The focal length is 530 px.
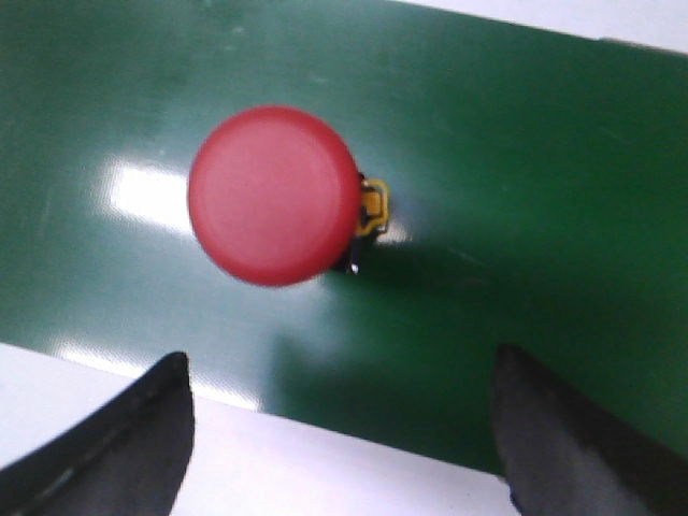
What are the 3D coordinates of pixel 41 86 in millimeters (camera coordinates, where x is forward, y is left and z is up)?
(195, 109, 58)

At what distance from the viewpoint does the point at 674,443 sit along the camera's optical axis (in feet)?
0.58

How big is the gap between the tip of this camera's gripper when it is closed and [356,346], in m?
0.07

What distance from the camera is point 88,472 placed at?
71mm

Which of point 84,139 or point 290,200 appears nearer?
point 290,200

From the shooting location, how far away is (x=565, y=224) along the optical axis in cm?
18.1

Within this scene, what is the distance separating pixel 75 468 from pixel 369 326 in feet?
0.40

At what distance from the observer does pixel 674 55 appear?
0.591ft

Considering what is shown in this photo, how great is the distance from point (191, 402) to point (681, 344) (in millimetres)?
158

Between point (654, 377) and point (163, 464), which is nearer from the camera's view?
point (163, 464)

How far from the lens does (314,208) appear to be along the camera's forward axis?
86 mm

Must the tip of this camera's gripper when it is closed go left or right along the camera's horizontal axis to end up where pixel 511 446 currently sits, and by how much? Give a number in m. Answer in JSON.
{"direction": "right", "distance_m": 0.031}

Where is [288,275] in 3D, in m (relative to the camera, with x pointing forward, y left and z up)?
(0.088, 0.009, -0.005)

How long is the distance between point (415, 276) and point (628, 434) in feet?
0.35

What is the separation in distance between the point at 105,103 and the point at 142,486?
149 mm

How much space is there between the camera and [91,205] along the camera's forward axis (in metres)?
0.19

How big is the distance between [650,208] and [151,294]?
0.573ft

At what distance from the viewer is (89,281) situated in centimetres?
19.2

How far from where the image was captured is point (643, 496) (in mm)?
64

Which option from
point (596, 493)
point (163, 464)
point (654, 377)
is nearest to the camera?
point (596, 493)

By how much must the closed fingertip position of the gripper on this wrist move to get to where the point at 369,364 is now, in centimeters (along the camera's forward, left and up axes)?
(6.8, -0.7, -1.0)

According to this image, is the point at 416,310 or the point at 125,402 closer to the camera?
the point at 125,402

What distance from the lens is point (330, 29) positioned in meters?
0.19

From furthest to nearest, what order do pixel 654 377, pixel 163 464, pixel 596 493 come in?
pixel 654 377, pixel 163 464, pixel 596 493

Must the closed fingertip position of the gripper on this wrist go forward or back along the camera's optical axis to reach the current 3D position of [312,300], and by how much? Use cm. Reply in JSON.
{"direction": "forward", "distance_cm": 7.0}

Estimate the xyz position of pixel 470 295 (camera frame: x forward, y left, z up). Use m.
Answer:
(0.182, -0.045, -0.017)
